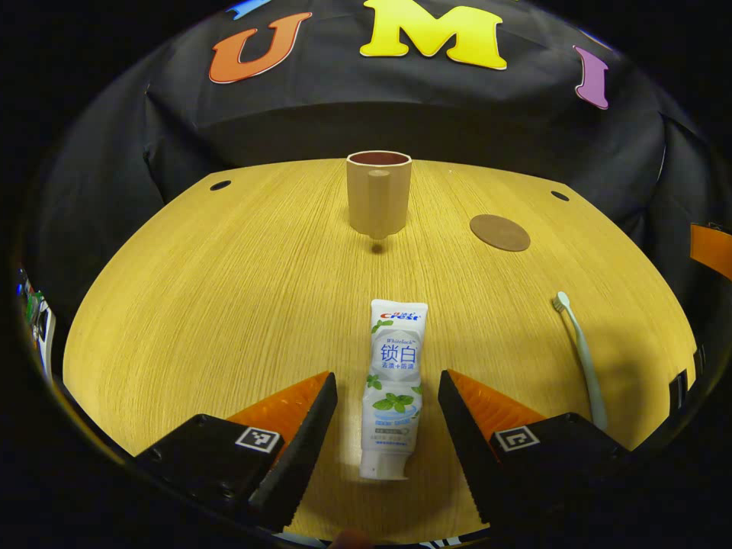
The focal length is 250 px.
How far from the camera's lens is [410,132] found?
1.580ft

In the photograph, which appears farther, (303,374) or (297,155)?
(297,155)

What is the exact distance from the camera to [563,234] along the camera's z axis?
30.0 cm

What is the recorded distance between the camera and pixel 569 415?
2.25 inches

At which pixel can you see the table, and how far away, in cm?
(226,305), 21.4 cm

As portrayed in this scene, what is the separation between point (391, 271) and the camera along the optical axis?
0.244 metres

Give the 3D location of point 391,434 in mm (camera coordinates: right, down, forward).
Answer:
(12, 104, 112)

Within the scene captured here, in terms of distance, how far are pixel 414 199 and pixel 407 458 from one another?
361mm

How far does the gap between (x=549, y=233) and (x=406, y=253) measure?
0.247 metres

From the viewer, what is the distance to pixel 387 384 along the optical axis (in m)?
0.134

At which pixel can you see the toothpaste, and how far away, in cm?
[393,387], 13.2 cm

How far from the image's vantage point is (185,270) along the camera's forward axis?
25.1 cm

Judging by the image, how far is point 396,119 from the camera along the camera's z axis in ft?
1.494

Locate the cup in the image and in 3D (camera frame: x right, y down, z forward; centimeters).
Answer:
(378, 192), at (1.1, -9.2, 22.9)

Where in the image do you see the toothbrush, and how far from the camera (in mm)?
(584,355), 148 mm

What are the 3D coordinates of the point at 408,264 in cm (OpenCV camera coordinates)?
(4.4, -1.1, 25.0)

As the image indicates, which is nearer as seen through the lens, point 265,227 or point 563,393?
point 563,393

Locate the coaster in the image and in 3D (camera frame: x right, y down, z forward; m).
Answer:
(499,232), at (0.182, -0.067, 0.297)

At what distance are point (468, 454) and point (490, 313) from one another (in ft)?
0.507

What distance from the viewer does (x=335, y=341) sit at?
18.8 cm

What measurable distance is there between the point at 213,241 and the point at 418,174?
1.263ft

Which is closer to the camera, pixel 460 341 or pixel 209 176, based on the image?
pixel 460 341
